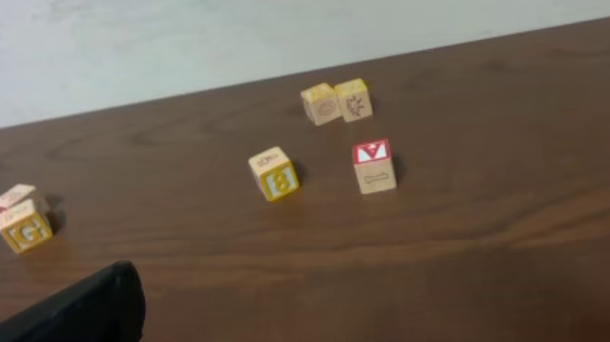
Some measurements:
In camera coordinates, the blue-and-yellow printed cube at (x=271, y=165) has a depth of sixteen inches.
